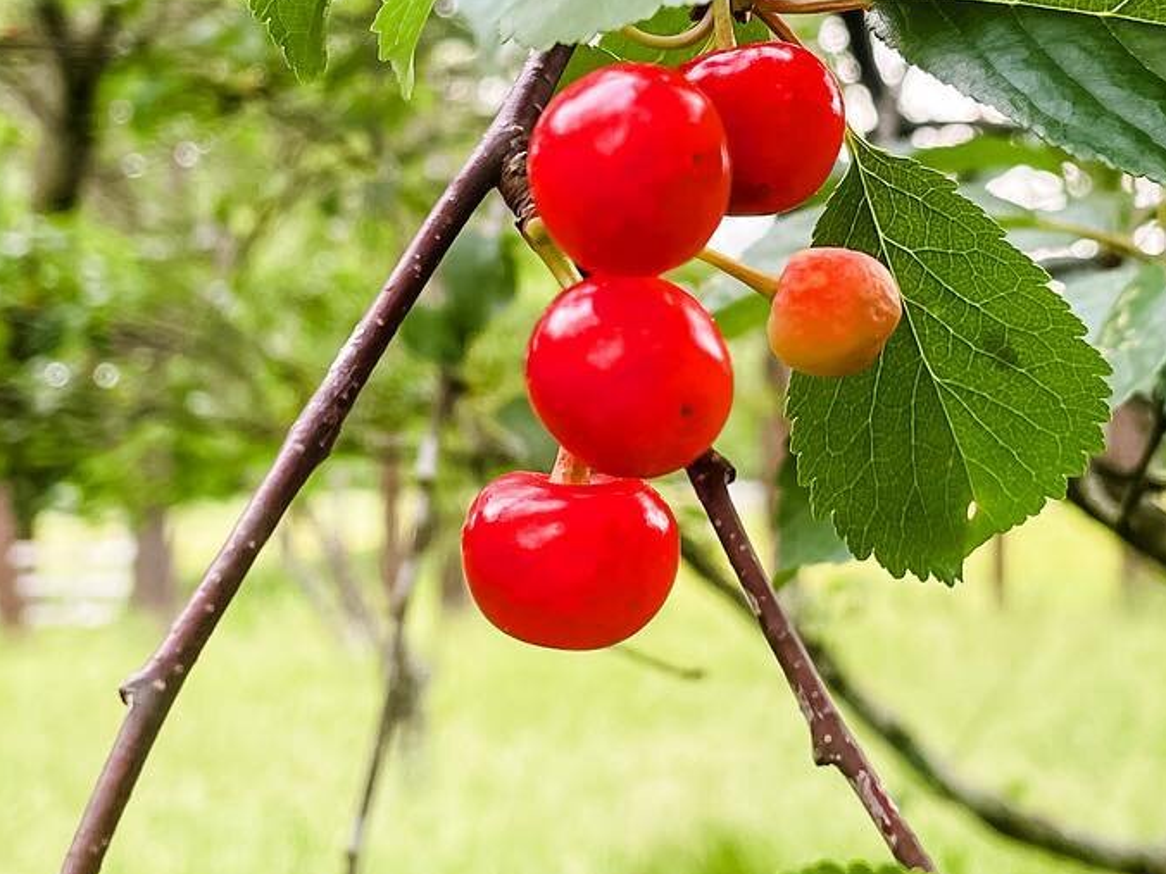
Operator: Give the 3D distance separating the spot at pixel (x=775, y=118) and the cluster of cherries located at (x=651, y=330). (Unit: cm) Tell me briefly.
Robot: About 2.3 centimetres, straight-line.
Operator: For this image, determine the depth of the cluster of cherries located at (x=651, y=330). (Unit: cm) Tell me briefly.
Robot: Roughly 19.0 centimetres from the viewpoint.
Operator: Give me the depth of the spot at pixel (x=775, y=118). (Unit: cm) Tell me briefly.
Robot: Estimated at 19.2 centimetres.
